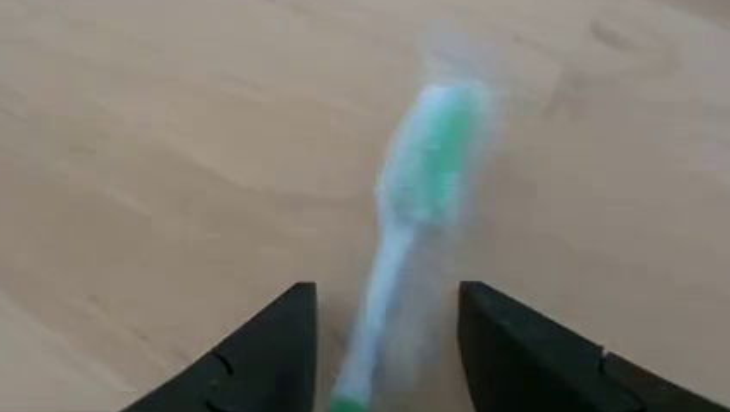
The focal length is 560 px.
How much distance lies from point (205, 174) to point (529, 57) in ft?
0.27

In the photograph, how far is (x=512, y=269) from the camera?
11.6 centimetres

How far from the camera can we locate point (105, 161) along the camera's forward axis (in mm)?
132

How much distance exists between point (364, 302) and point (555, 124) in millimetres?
58

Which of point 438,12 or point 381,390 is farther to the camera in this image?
point 438,12

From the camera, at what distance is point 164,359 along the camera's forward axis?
0.12 m

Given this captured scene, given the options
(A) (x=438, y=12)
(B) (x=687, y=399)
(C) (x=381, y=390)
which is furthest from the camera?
(A) (x=438, y=12)

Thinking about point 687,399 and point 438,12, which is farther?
point 438,12

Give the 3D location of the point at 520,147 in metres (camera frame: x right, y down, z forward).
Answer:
(0.034, -0.013, 0.126)

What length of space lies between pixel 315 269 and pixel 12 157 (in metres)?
0.08

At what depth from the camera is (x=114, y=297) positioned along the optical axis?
4.73 inches

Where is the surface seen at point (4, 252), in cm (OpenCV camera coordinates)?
(-8.5, 1.1, 12.6)

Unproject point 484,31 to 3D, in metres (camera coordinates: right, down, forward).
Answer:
(0.029, -0.042, 0.137)

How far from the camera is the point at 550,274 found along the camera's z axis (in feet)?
0.38

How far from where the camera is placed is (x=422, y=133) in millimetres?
127

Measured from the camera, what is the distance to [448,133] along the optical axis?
0.417ft

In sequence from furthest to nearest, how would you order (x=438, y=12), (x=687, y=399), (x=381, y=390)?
1. (x=438, y=12)
2. (x=381, y=390)
3. (x=687, y=399)

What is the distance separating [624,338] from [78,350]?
11.3cm

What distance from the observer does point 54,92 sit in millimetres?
140

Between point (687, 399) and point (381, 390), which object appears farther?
point (381, 390)

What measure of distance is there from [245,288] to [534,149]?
7.0 cm

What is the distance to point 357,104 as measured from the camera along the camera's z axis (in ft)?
0.43
